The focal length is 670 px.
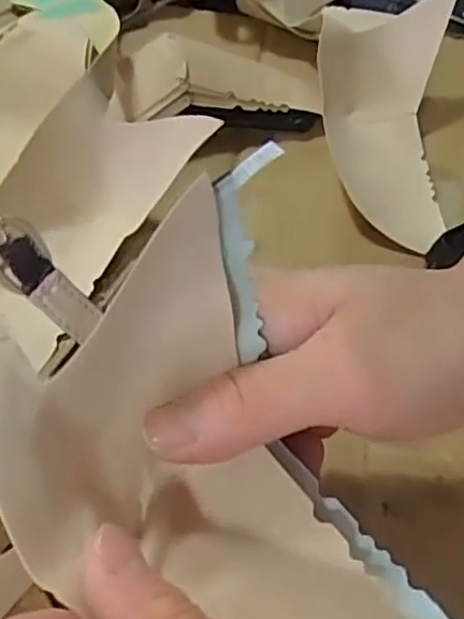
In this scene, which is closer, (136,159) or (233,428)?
(233,428)

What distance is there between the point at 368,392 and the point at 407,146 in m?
0.23

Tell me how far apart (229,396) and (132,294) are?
36 millimetres

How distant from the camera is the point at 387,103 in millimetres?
376

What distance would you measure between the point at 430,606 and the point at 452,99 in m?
0.30

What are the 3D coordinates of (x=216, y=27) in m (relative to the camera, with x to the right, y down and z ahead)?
(-0.010, -0.187, 0.437)

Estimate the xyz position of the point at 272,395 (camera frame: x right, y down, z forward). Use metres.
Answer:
(0.010, 0.022, 0.172)

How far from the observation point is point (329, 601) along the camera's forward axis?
0.18 meters

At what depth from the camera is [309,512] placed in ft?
0.60

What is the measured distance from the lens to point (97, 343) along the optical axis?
165 mm

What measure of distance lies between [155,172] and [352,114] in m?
0.12

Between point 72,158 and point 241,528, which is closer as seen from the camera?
point 241,528

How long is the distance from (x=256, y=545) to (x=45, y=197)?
211 mm

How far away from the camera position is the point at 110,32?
0.34 m

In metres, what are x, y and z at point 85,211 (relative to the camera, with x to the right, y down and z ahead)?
(-0.073, -0.049, 0.332)

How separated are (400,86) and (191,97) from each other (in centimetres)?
12.1

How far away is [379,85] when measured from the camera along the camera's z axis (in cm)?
37.6

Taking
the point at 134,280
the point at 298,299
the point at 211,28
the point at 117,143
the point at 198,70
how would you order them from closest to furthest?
the point at 134,280 → the point at 298,299 → the point at 117,143 → the point at 198,70 → the point at 211,28

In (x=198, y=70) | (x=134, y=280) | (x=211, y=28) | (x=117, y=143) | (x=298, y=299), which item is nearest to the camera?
(x=134, y=280)

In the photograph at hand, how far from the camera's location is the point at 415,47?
1.225 ft

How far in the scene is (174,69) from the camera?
0.35 meters

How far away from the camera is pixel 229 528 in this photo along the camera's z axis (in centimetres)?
18.2

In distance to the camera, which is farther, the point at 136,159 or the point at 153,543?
the point at 136,159
